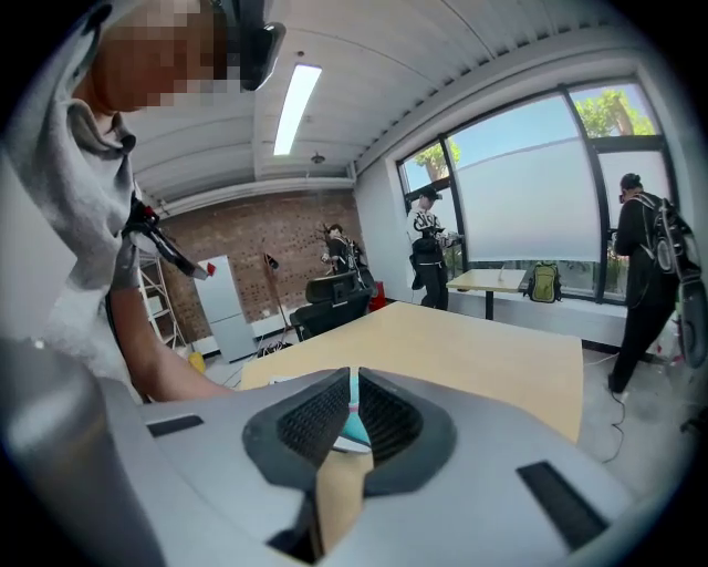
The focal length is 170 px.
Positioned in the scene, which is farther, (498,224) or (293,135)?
(498,224)

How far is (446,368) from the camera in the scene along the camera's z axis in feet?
1.538

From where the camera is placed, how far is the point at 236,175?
211.8cm

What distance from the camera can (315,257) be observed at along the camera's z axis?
3114 millimetres

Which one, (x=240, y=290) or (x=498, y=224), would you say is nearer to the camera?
(x=498, y=224)

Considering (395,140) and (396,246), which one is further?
(396,246)

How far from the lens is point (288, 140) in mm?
1407

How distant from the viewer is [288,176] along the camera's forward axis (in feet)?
8.794

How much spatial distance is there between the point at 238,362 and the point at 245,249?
1812 millimetres

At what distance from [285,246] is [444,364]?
2.966m

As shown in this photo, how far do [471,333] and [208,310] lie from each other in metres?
2.764

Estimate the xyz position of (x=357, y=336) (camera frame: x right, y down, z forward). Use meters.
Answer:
(0.021, 0.250, 0.818)

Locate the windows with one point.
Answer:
(615, 272)

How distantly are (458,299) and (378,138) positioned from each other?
2.765 metres

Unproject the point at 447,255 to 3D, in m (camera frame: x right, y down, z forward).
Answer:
(1.422, -0.472, 2.319)

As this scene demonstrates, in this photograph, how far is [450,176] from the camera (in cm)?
182.7

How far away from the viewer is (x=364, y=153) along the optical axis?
255.1 centimetres

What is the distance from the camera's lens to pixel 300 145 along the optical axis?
1.978 meters
